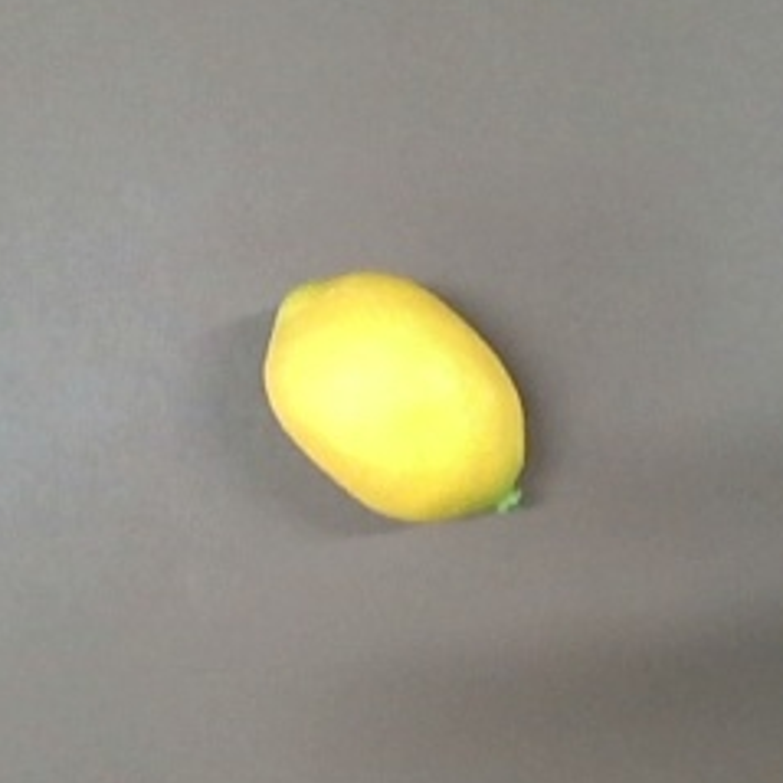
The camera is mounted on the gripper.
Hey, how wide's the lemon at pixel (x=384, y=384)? Somewhere near 7.3 cm.
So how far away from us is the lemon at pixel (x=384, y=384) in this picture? That's 36.2 cm.
